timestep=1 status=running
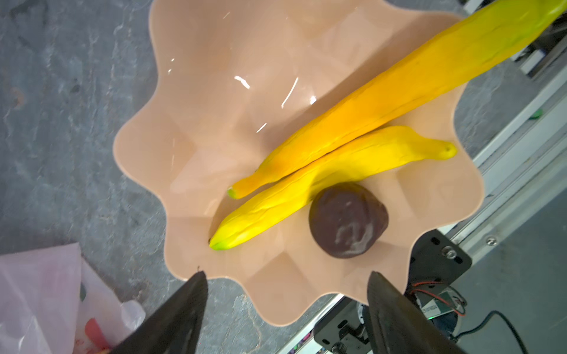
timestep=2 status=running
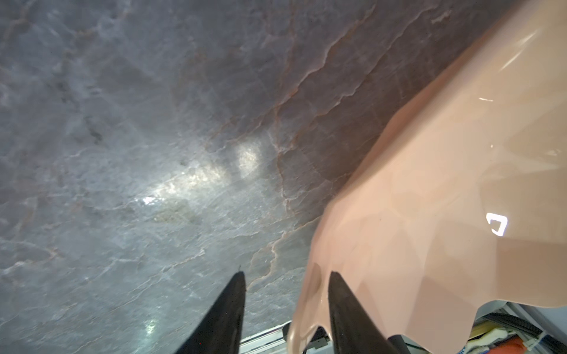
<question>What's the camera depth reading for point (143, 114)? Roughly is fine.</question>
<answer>Roughly 0.09 m.</answer>
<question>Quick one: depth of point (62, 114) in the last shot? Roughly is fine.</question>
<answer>Roughly 0.08 m.</answer>
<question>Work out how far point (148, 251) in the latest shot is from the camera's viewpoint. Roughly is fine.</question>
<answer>Roughly 0.13 m.</answer>
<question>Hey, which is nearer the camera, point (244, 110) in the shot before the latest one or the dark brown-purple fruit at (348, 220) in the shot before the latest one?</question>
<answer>The dark brown-purple fruit at (348, 220) in the shot before the latest one.</answer>
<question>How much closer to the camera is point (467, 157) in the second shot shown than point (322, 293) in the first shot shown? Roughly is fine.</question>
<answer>0.04 m.</answer>
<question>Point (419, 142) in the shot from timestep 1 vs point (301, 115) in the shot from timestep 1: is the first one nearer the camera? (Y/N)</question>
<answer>Y.</answer>
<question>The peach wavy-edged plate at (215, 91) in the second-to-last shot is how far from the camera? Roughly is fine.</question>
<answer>Roughly 0.16 m.</answer>
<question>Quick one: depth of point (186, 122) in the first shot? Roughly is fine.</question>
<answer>Roughly 0.16 m.</answer>
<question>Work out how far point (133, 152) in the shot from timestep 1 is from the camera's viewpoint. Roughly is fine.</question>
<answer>Roughly 0.15 m.</answer>
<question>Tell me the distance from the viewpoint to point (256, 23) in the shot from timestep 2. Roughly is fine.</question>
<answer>Roughly 0.08 m.</answer>
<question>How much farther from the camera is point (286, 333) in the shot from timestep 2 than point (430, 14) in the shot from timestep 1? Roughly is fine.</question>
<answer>0.12 m.</answer>
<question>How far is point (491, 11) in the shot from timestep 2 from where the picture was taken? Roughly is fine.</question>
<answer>Roughly 0.10 m.</answer>
